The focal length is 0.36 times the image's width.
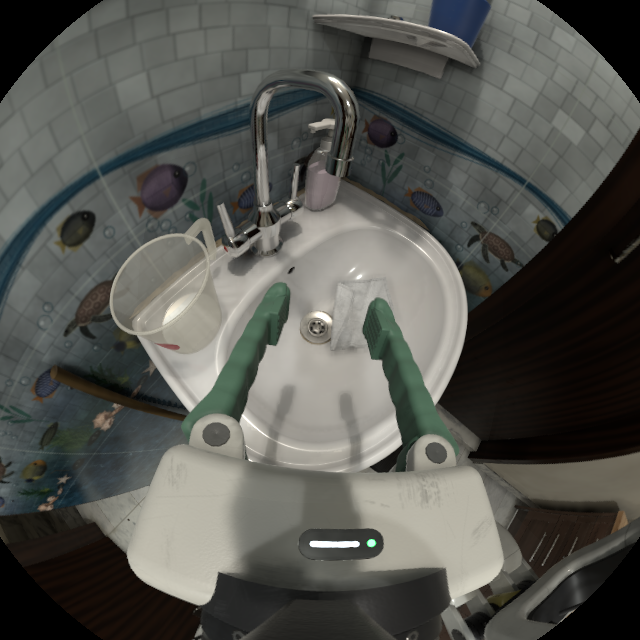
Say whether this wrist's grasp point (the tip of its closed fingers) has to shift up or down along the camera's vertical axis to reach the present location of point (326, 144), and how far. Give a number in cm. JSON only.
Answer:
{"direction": "up", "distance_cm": 27.2}

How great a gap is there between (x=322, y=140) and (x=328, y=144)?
12mm

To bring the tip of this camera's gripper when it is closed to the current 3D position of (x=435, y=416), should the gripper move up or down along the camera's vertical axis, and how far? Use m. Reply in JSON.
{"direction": "down", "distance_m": 0.049}

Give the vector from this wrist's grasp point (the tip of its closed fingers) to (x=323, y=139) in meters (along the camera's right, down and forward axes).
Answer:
(0.000, -0.281, 0.118)

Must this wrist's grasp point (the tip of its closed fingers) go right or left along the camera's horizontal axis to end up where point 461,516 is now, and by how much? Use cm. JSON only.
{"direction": "right", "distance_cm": 3.2}

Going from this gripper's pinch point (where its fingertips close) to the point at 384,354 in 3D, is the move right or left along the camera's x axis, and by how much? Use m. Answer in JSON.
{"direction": "right", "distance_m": 0.035}

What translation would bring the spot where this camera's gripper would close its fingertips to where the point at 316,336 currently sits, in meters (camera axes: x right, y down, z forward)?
(-0.013, 0.039, 0.269)

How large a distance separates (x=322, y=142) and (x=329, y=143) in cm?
1.3

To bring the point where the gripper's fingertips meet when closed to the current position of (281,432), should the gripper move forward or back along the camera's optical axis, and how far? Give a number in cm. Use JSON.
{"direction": "forward", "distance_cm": 8.3}

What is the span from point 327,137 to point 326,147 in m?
0.018

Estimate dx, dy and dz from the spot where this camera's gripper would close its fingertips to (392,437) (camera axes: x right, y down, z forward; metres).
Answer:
(0.083, 0.152, 0.076)

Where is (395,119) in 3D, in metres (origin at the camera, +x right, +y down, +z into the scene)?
(0.132, -0.351, 0.286)

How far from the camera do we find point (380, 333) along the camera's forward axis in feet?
0.466

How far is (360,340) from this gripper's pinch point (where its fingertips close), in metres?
0.272

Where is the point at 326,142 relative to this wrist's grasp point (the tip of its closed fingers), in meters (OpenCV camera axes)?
(0.004, -0.273, 0.118)

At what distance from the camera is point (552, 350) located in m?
0.432

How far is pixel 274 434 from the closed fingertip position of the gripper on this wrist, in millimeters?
169

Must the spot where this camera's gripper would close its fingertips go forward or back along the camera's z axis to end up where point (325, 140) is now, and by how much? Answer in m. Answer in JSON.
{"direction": "forward", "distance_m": 0.117}

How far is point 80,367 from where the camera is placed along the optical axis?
0.700 ft

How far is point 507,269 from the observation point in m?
0.339
